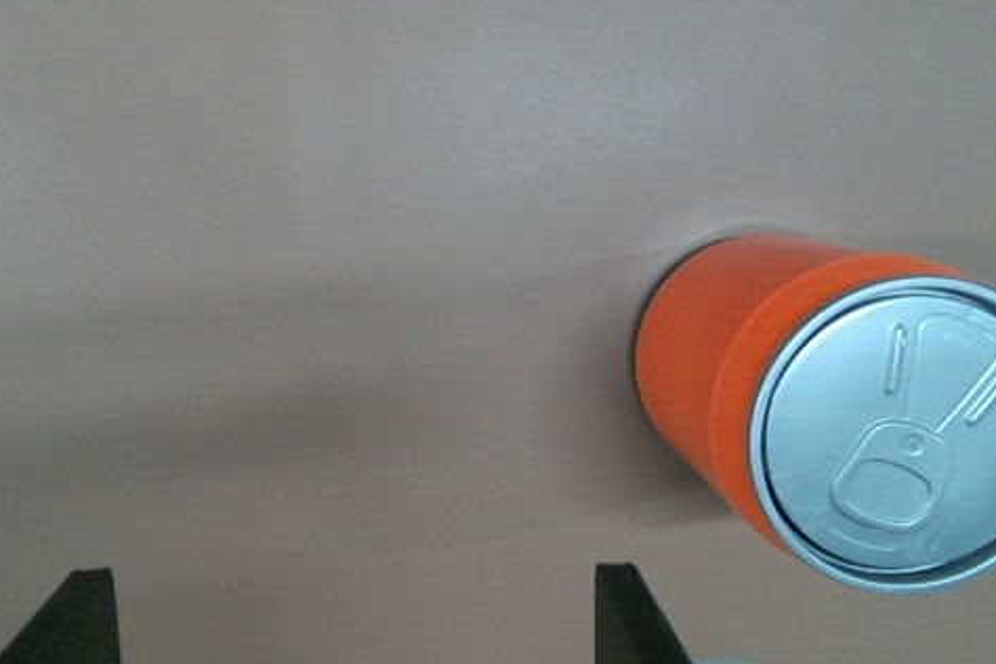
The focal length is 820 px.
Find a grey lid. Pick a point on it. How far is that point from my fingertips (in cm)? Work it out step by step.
Where the fingertips would meet: pixel (357, 578), depth ≈ 16.4 cm
Grey lid: pixel (913, 425), depth ≈ 40.5 cm
Forward = object depth - fingertip depth = 40.5 - 16.4 = 24.1 cm
Right of the fingertips ≈ 26.3 cm
Down from the fingertips ≈ 1.2 cm
Distance = sqrt(forward^2 + right^2 + down^2) = sqrt(24.1^2 + 26.3^2 + 1.2^2) = 35.7 cm
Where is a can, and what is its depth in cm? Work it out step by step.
Location: (875, 406)
Opposite edges: (779, 545), (928, 260)
Apparent span = sqrt((928 - 779)^2 + (545 - 260)^2) = 322 px
Actual span ≈ 16.4 cm
Depth = focal length * actual span / apparent span = 820 * 16.4 / 322 = 41.8 cm
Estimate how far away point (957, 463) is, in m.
0.407
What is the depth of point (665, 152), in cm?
59.2
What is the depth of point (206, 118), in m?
0.597
